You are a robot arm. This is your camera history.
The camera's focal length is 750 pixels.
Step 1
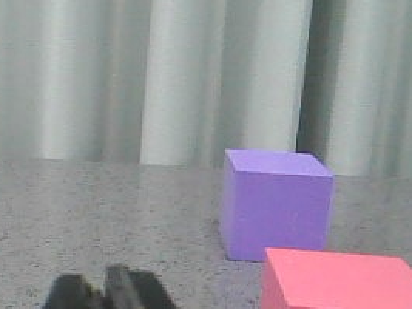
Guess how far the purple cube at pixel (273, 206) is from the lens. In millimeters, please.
491
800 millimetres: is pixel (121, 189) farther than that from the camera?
No.
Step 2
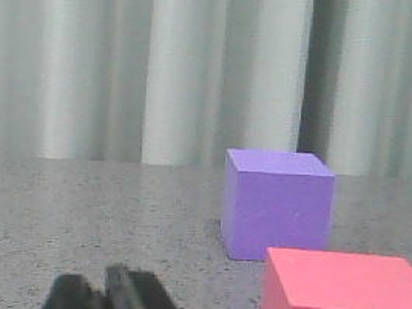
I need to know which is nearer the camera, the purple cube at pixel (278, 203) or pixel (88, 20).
purple cube at pixel (278, 203)
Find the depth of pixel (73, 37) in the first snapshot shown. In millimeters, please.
691
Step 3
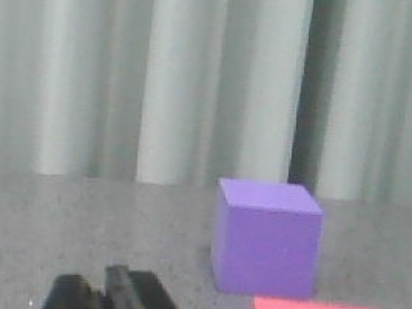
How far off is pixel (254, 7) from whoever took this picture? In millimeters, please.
719
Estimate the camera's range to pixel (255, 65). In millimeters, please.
729
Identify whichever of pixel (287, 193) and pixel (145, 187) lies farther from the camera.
pixel (145, 187)
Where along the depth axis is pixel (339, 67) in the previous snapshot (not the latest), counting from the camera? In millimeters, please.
731
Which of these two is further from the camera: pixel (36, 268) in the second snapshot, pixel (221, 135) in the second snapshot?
pixel (221, 135) in the second snapshot
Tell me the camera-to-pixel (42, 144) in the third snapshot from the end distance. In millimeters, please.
714
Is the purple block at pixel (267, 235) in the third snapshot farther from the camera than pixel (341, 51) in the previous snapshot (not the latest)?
No.
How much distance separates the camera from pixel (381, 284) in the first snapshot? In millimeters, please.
319
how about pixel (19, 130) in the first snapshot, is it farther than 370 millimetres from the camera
Yes.
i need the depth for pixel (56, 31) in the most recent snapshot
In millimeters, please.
688
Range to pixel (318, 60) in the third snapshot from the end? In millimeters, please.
739
